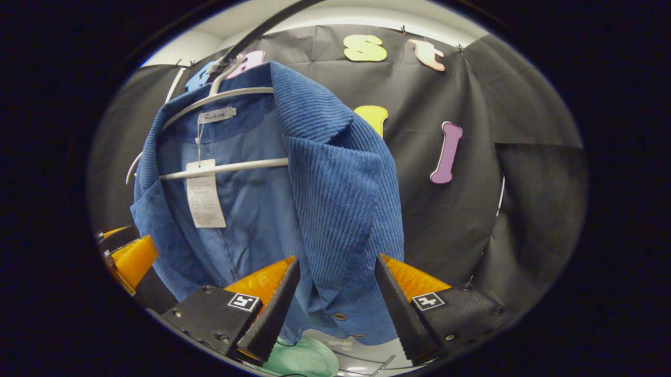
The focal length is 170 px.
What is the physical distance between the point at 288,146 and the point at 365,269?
13.9 cm

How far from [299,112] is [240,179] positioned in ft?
0.375

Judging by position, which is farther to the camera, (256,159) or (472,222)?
(472,222)

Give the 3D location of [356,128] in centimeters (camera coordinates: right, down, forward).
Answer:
(1.6, -6.2, 13.3)

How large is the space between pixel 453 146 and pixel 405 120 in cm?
25.7

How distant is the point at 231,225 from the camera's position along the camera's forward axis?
0.593 feet

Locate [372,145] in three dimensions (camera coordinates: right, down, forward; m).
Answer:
(0.031, -0.045, 0.135)

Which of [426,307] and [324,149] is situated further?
[324,149]

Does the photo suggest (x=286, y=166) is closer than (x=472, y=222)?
Yes

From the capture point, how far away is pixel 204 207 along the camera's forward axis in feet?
0.512

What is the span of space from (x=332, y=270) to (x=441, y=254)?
2.719 feet

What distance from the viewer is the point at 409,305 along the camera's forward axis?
6.3 centimetres

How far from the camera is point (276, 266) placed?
0.115 m

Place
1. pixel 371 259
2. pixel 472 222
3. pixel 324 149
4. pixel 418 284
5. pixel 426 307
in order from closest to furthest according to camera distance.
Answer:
pixel 426 307 → pixel 418 284 → pixel 324 149 → pixel 371 259 → pixel 472 222

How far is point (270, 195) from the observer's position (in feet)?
0.574

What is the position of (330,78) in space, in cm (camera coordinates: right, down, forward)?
(-2.4, -49.5, 50.3)

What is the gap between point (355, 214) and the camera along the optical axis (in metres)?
0.123

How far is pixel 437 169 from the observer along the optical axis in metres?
0.601

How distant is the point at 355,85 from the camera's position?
20.15 inches

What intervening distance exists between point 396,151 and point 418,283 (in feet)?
1.870

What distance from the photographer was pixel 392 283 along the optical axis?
89mm

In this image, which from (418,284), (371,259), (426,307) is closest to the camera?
(426,307)

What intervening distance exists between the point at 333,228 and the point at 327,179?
4.4cm
